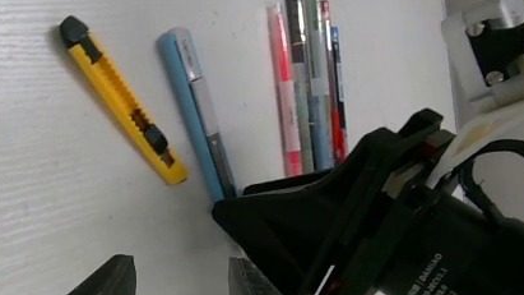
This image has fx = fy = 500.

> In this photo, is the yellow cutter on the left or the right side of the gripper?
Left.
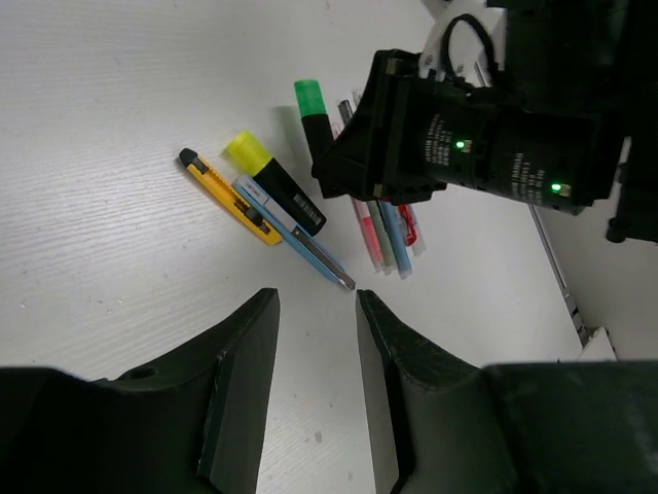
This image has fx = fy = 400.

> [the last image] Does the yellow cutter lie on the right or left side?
Left.
